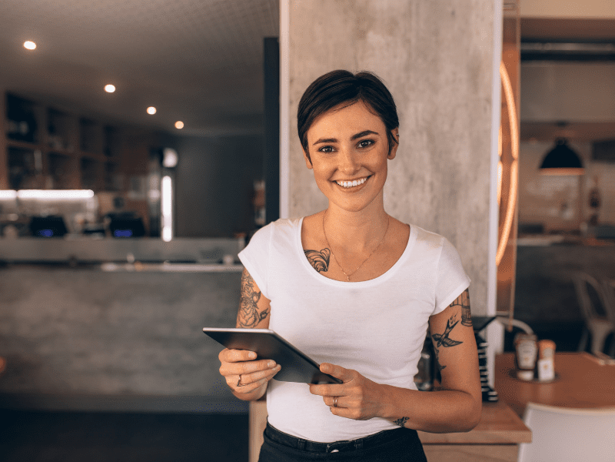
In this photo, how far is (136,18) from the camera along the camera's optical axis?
10.2ft

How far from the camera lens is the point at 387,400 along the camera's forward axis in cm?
87

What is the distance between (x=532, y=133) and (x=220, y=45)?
5.78m

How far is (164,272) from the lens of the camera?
134 inches

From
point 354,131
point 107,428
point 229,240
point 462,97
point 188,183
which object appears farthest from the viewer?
point 188,183

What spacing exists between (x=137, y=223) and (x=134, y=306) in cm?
107

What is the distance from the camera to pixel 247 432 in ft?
10.2

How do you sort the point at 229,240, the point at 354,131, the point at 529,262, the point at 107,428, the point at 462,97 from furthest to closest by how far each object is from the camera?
the point at 529,262 → the point at 229,240 → the point at 107,428 → the point at 462,97 → the point at 354,131

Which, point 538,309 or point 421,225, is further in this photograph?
point 538,309

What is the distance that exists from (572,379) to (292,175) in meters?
1.58

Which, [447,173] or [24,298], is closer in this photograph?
[447,173]

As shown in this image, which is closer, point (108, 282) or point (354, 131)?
point (354, 131)

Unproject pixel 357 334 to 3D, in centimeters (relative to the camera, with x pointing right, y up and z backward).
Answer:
(11, -23, -94)

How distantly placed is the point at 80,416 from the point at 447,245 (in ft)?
11.5

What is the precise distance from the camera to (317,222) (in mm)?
1071

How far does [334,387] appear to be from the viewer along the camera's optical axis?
0.82m

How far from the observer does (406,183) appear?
1.74 meters

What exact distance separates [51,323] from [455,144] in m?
3.39

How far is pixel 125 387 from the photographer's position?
3.38 metres

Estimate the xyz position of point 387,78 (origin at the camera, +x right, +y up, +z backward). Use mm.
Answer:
(329, 632, -1714)

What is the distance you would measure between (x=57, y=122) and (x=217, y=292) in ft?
10.1

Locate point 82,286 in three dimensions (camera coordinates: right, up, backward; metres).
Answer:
(-1.86, -0.46, -3.43)

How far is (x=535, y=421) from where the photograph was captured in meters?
1.38
